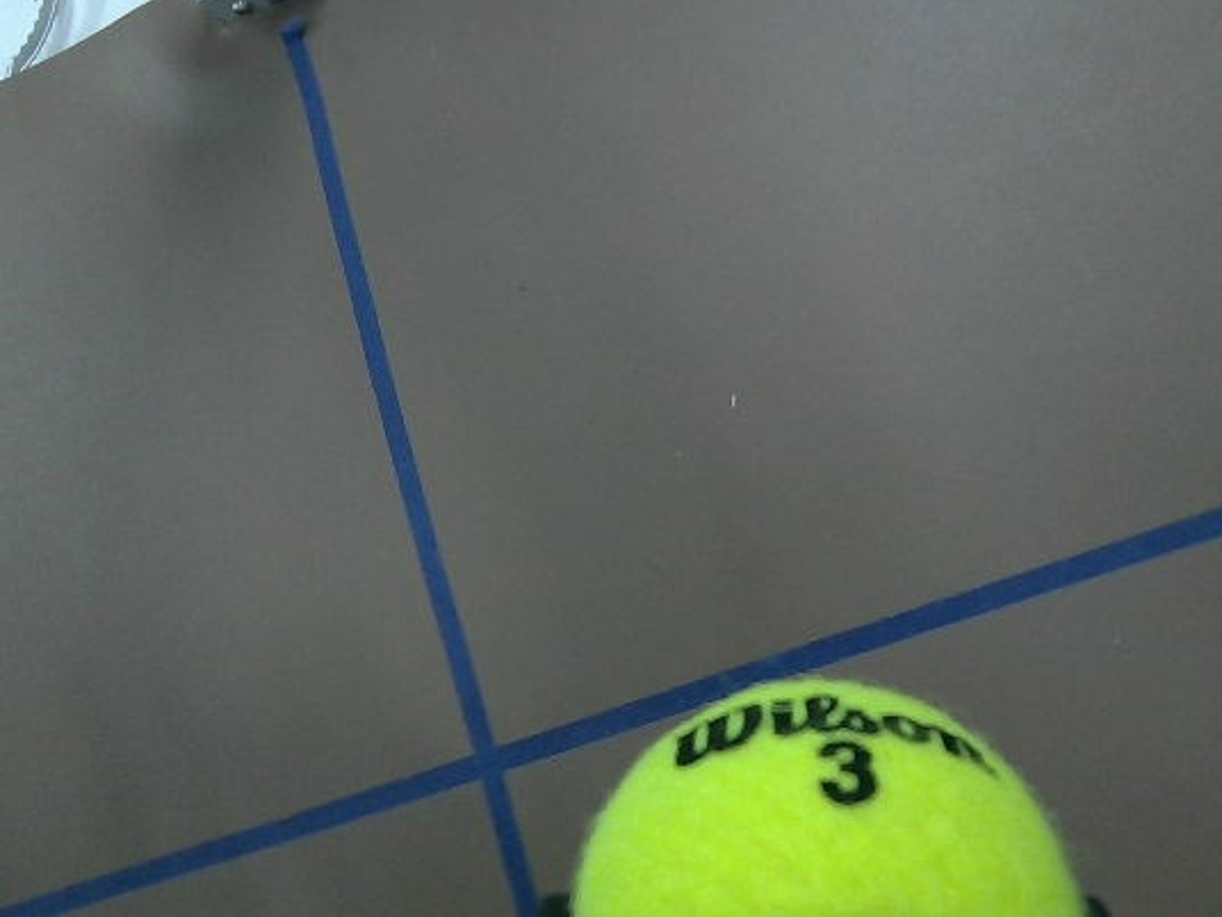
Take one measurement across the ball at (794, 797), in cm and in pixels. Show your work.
Real span ≈ 5.6 cm
Edges: (612, 797), (1033, 797)
Span in the image = 1033 − 612 = 421 px
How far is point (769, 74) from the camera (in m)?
0.456
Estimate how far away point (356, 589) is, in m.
0.457
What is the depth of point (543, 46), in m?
0.483
